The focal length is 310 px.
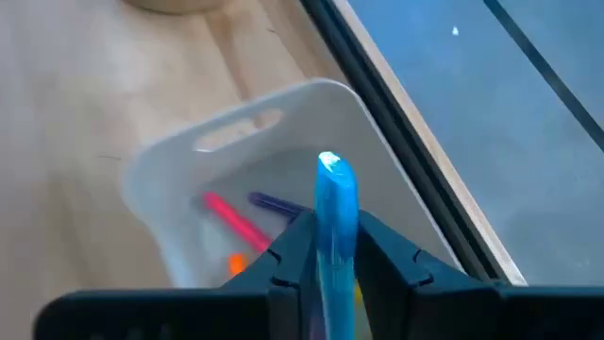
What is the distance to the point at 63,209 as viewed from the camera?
0.730 ft

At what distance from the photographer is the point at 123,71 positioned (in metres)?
0.26

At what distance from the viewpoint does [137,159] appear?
15.6 centimetres

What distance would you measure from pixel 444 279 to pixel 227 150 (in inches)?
6.54

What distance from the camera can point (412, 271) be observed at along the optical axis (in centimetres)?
6.3

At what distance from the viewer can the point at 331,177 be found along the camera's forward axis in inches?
3.36

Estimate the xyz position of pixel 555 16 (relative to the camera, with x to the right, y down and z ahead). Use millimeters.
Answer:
(1278, -793, 1562)

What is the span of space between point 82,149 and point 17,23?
0.469ft

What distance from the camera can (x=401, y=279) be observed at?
0.06m

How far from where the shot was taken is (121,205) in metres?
0.23

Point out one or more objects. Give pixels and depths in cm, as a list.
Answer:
- blue marker [334, 204]: 8.6 cm

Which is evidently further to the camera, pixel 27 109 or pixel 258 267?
pixel 27 109

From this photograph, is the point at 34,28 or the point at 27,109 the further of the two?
the point at 34,28

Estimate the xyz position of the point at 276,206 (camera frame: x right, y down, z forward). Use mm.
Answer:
(-23, 27, 228)

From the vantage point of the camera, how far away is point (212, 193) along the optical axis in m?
0.23

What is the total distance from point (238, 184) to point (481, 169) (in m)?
1.29

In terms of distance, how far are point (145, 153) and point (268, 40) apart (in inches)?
6.92
